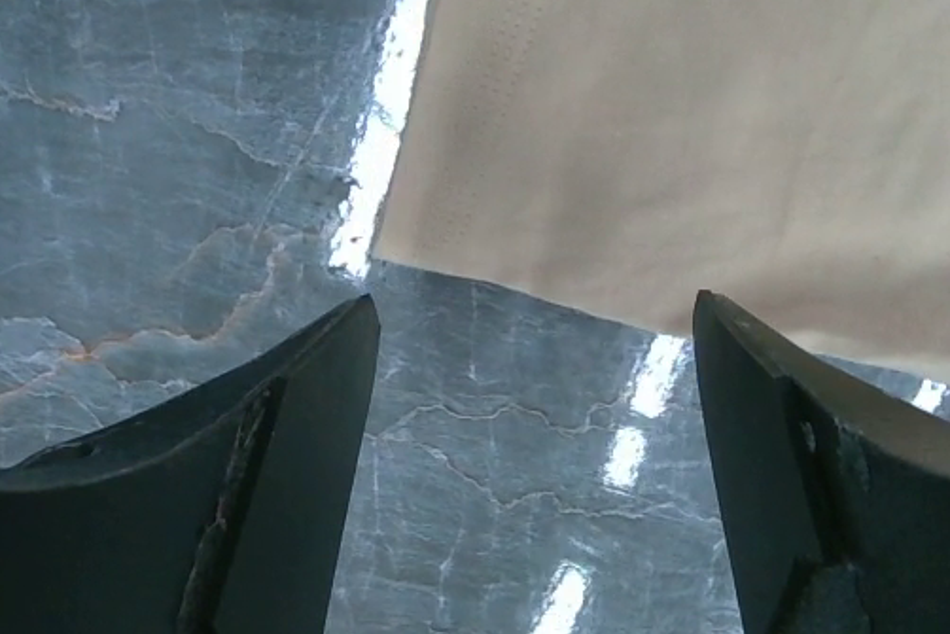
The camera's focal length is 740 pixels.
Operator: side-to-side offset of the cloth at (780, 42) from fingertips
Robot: 5.7 centimetres right
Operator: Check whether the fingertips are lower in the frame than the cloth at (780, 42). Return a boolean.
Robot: true
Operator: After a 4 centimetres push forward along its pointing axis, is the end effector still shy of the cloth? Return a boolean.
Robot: true
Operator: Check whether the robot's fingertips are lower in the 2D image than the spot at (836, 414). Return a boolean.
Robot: false
